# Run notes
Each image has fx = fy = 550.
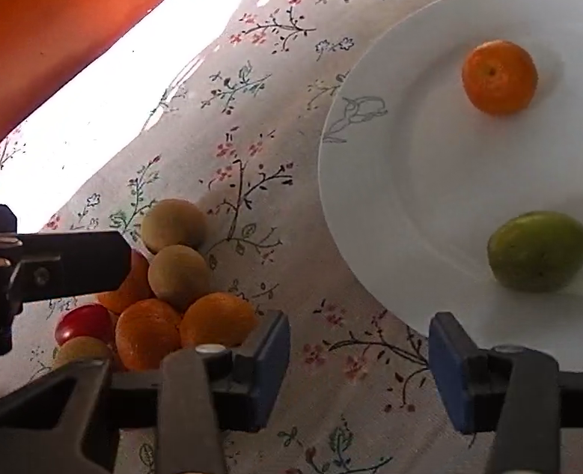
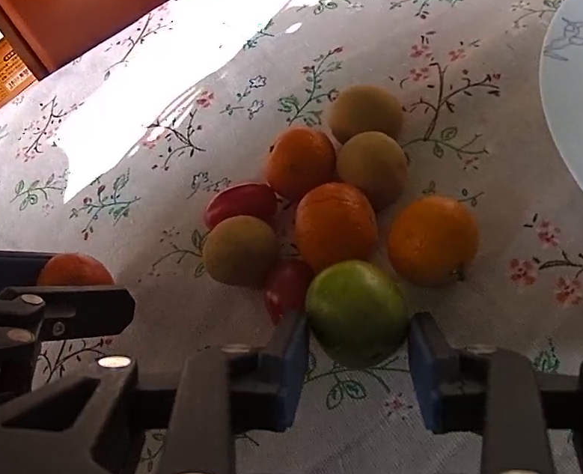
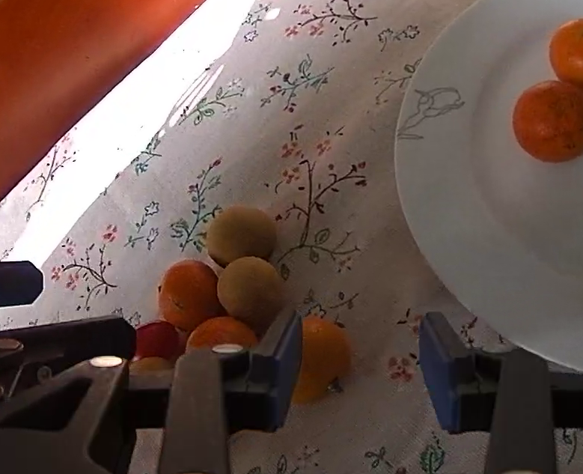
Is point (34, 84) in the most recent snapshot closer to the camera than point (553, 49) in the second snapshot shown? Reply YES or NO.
NO
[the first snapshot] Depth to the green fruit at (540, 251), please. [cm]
Approx. 16.9 centimetres
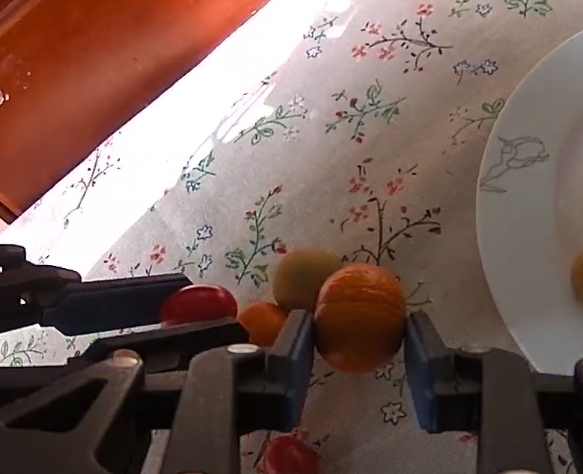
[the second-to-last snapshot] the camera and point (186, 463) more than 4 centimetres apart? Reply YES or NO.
YES
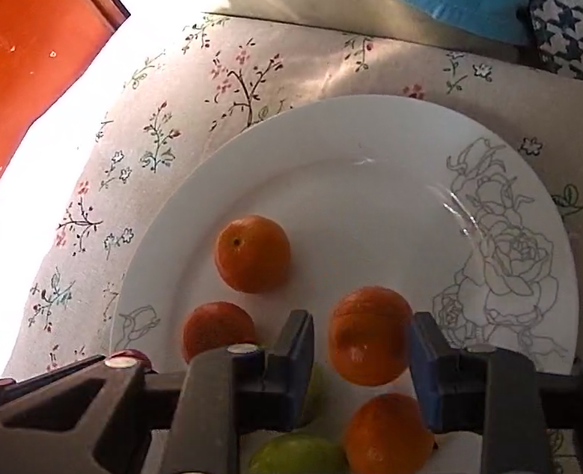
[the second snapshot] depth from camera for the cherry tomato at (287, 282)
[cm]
Approx. 19.3 centimetres
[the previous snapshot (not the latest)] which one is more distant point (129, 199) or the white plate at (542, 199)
Point (129, 199)
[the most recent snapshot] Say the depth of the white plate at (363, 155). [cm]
Approx. 24.3 centimetres
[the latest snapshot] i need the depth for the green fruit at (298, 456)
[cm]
Approx. 17.6 centimetres
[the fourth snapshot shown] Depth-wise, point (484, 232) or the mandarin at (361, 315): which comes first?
The mandarin at (361, 315)
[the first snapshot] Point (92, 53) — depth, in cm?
Approx. 39.4 centimetres
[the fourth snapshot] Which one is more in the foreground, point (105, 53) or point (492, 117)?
Point (492, 117)
